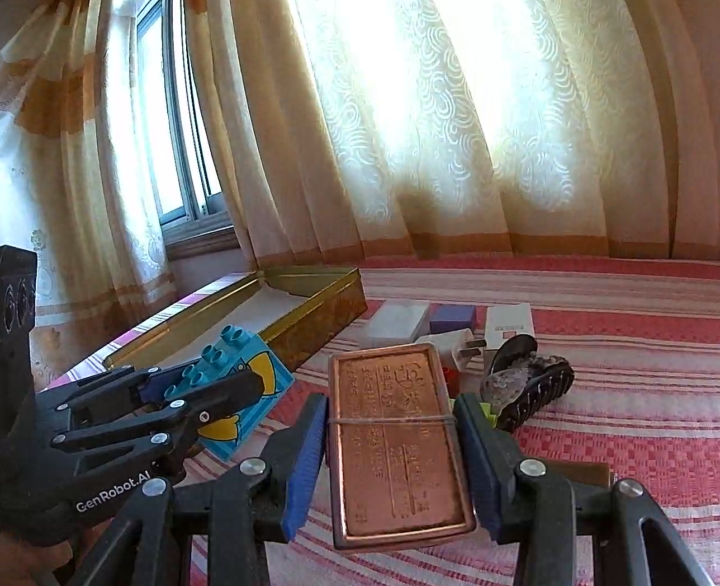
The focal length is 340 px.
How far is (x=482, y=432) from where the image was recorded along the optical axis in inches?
3.44

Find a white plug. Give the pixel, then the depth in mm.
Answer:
(453, 347), 235 mm

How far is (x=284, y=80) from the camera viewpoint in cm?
50.8

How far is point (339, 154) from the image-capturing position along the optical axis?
1.727 feet

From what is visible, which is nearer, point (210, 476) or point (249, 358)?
point (249, 358)

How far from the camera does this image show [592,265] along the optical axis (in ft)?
1.280

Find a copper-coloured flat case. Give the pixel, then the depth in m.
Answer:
(394, 441), 0.099 m

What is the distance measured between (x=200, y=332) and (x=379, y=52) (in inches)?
19.63

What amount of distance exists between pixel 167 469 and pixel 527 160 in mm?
502

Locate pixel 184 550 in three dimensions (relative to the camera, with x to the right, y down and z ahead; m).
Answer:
(-0.045, 0.061, 0.057)

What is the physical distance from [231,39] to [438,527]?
781 mm

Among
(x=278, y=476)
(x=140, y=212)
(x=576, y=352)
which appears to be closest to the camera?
(x=278, y=476)

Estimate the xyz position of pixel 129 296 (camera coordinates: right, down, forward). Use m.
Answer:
(-0.797, 0.000, 0.993)

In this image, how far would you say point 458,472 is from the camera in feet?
0.289

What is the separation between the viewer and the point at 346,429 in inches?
4.11

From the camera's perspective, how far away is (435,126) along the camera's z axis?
0.442 meters

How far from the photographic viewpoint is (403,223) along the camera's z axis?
0.550m

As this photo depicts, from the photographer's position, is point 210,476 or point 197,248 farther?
point 197,248

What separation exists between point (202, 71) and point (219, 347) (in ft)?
2.424
